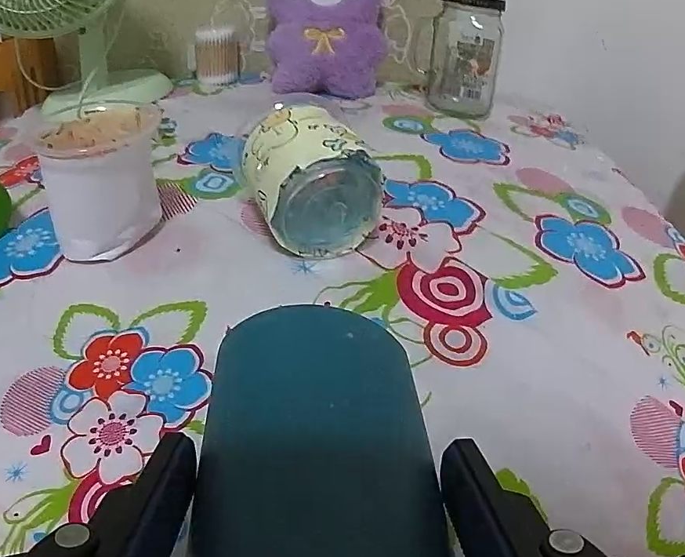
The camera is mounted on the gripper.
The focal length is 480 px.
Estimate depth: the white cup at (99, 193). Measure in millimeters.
About 224 millimeters
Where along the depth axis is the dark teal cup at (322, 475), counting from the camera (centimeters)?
About 9.7 centimeters
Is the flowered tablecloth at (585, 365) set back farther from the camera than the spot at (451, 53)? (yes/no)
No
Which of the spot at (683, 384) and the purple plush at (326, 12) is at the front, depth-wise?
The spot at (683, 384)
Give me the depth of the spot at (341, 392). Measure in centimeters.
About 11.8 centimeters
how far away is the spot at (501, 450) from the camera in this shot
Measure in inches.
About 6.6 inches
